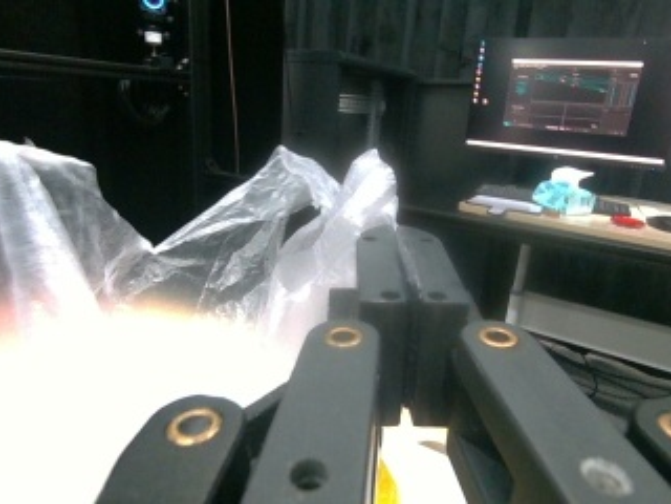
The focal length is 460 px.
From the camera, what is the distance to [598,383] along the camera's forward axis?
67.07 inches

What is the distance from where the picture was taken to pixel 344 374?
0.063 meters

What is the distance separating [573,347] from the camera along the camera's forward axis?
1.840 m

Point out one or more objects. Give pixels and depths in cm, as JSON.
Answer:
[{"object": "long desk", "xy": [648, 238], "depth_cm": 99.2}]

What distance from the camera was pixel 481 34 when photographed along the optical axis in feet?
5.931

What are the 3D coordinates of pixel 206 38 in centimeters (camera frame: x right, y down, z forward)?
(-40.2, -66.7, 144.4)

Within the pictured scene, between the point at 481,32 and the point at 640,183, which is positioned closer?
the point at 640,183

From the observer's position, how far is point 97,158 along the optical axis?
1.336m

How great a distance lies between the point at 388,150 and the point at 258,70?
826mm

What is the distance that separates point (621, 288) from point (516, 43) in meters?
0.995

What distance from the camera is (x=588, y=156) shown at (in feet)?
4.509

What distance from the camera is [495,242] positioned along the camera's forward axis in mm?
1714

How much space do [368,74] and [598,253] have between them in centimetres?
114.7

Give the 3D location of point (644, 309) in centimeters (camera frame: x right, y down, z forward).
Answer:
(116.5, 21.7, 164.9)

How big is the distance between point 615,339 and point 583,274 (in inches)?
11.92

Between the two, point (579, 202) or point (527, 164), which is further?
point (527, 164)

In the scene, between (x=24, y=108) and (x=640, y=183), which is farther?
(x=640, y=183)

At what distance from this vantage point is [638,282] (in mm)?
1653
